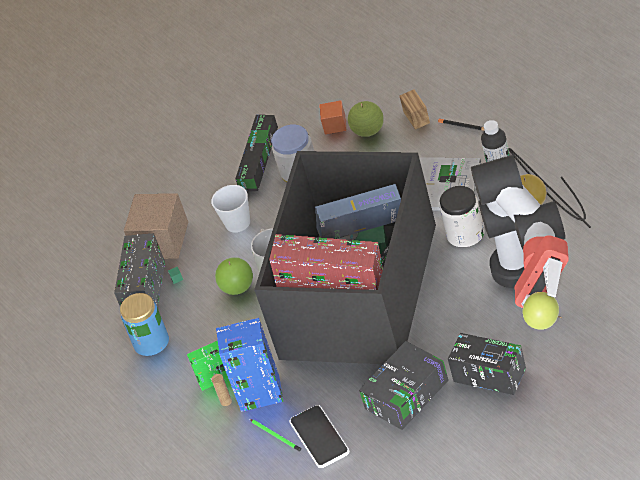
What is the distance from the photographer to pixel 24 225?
4897mm

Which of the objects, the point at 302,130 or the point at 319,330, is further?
the point at 302,130

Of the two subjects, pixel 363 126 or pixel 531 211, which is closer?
pixel 531 211

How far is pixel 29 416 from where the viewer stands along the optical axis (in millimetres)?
4511

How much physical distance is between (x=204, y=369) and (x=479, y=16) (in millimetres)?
1166

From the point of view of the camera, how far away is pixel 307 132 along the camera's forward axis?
16.106 ft

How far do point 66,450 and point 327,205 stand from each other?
0.723 meters

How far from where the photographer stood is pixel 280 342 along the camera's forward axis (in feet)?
14.526

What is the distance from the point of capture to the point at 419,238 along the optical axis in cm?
450.7

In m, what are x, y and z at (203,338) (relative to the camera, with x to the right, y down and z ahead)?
(-0.242, 0.205, 4.556)

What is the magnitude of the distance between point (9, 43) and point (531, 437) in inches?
72.26

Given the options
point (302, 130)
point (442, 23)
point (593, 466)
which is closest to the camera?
point (593, 466)

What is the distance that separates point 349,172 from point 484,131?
31.8 cm

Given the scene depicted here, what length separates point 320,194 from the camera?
462.9 cm

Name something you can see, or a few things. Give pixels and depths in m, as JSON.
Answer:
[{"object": "box", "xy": [404, 385], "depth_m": 4.277}]

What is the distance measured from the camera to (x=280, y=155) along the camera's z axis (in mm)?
4745

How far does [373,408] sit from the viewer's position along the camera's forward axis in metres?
4.308

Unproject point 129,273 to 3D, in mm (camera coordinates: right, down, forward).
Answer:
(-399, 70, 4595)
